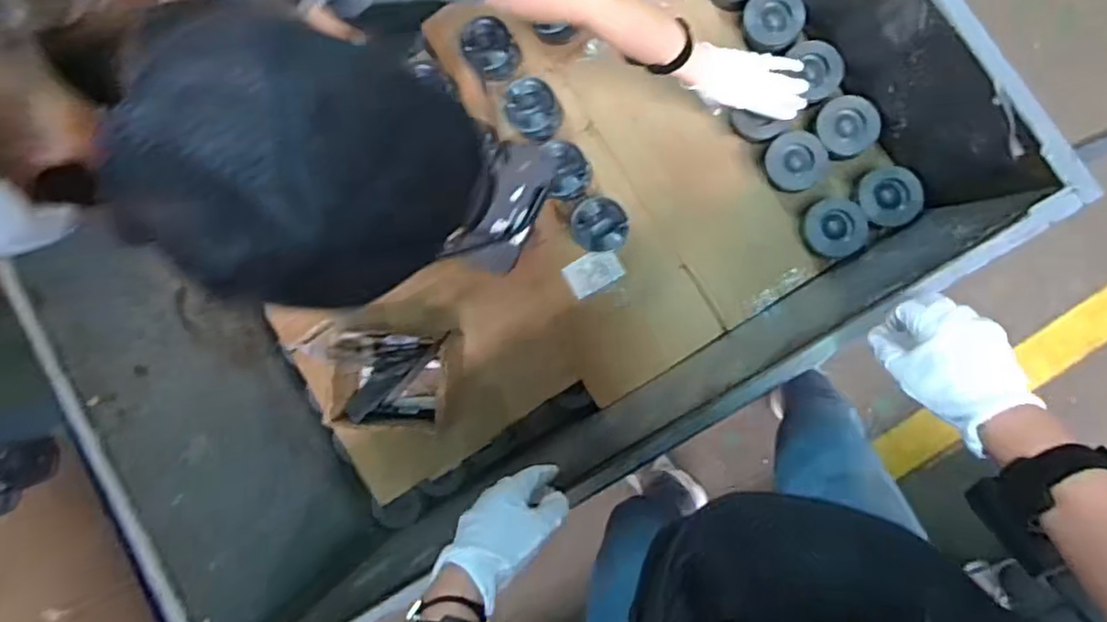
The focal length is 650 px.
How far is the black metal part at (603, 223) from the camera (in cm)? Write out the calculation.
Edge pixels: (568, 223), (629, 224)
True span ~ 9.8 cm
Span in the image = sqrt((629 - 568)**2 + (224 - 223)**2) = 61 px
Depth = focal length * true span / span in the image = 650 * 9.8 / 61 = 104.4 cm
